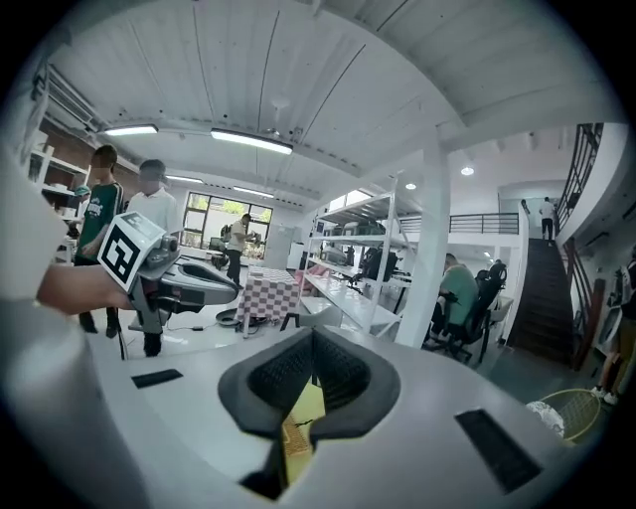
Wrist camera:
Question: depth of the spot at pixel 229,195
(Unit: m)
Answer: ~4.849 meters.

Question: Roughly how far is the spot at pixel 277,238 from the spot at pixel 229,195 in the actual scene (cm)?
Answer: ~241.0 centimeters.

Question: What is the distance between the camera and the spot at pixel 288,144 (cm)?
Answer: ~182.1 centimeters.

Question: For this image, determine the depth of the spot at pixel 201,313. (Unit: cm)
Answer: ~173.2 centimeters.

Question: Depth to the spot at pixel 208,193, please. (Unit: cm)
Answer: ~464.6 centimeters.

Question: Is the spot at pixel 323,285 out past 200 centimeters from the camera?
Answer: Yep.

